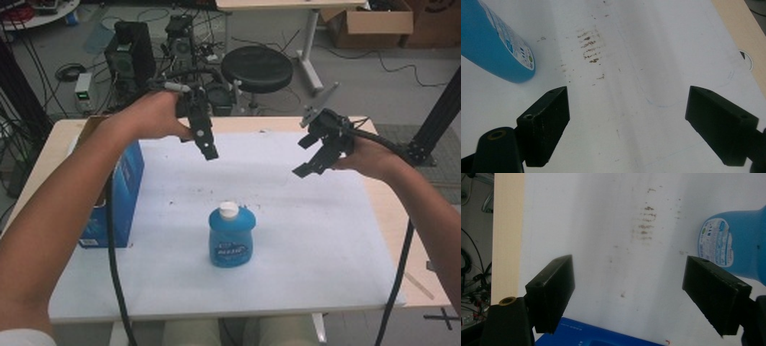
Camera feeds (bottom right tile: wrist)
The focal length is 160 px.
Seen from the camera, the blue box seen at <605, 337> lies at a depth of 31.7 centimeters.
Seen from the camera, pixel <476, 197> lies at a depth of 114.5 centimeters.
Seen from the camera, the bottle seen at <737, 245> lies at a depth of 17.2 centimeters.
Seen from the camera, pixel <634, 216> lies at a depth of 30.0 centimeters.
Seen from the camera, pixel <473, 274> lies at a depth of 124.6 centimeters.
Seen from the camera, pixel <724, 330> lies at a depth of 7.1 centimeters.
